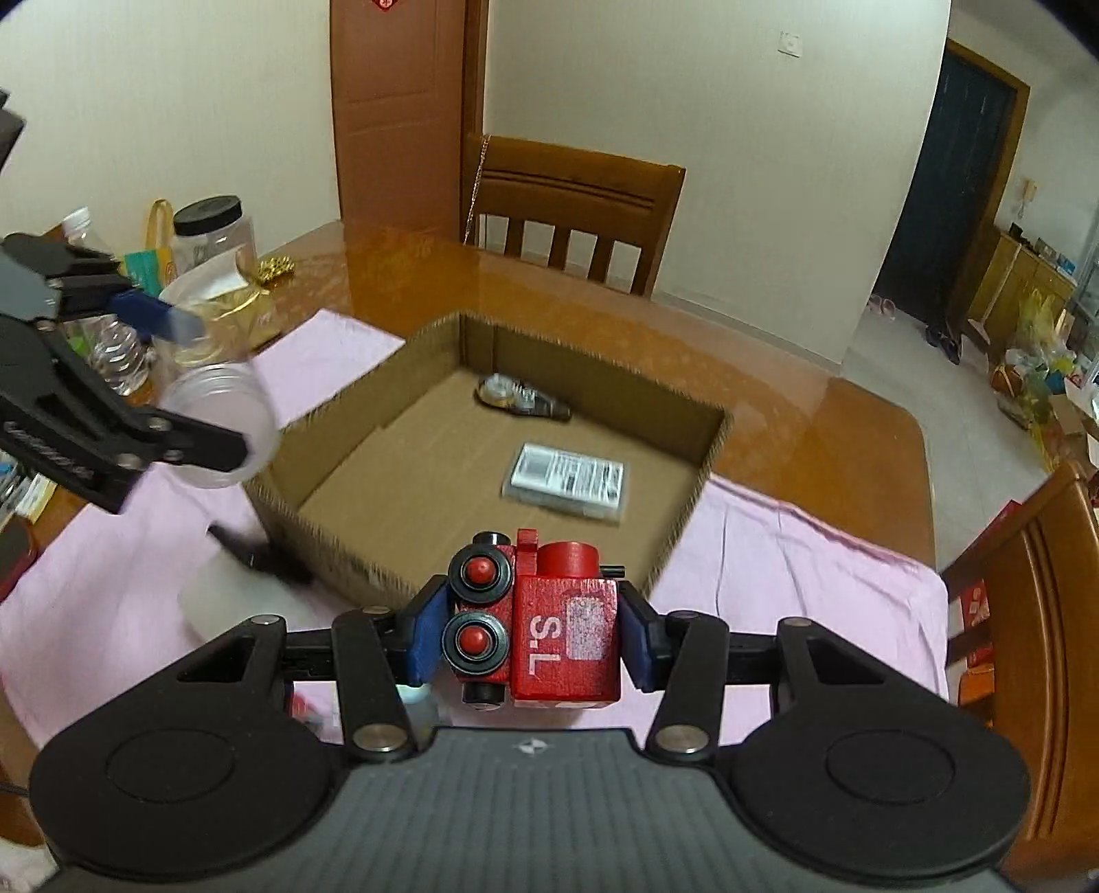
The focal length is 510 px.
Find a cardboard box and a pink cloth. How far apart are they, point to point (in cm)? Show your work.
Cardboard box: pixel (387, 479), depth ≈ 37.3 cm
Pink cloth: pixel (104, 622), depth ≈ 27.4 cm
Gap across the image ≈ 24.2 cm
Depth gap = 37.3 − 27.4 = 9.9 cm
Straight-line distance = √(gap across the image² + depth gap²) = √(24.2² + 9.9²) = 26.1 cm
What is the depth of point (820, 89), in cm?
121.4
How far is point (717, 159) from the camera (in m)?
1.606
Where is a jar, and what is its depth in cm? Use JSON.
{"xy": [211, 227], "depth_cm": 45.9}
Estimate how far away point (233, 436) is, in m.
0.160
